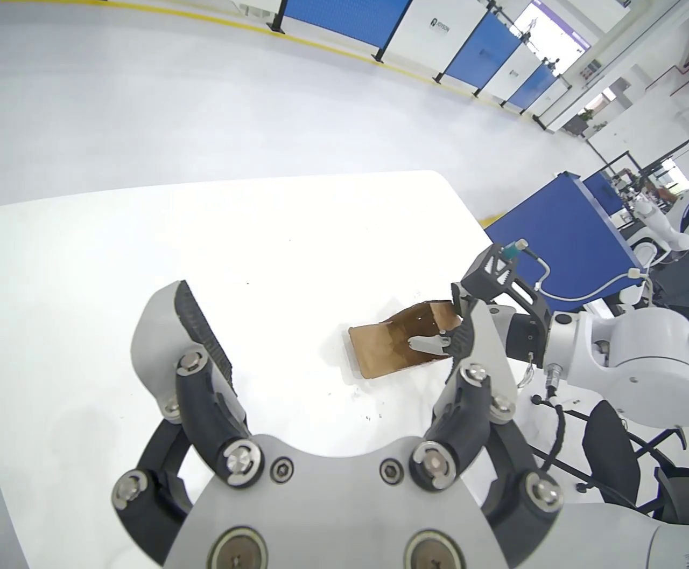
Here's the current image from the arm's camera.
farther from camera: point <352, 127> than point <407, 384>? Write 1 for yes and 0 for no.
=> 1
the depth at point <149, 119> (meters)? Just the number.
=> 1.26
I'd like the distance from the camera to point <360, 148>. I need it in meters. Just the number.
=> 2.02
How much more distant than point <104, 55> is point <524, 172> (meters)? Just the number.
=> 2.41
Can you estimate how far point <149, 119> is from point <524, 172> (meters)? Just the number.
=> 4.60
